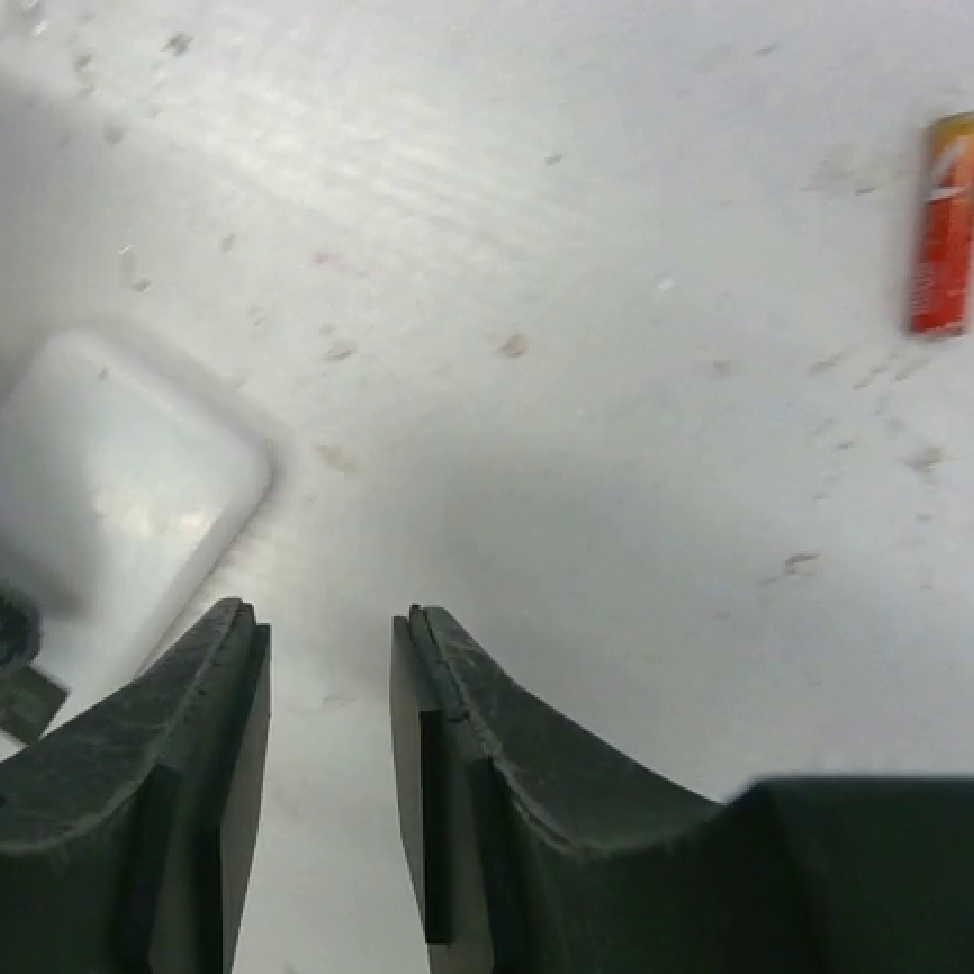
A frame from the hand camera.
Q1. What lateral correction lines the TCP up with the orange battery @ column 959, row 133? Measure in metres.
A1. 0.123 to the right

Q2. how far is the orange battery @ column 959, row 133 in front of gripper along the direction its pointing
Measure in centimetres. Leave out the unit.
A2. 9.4

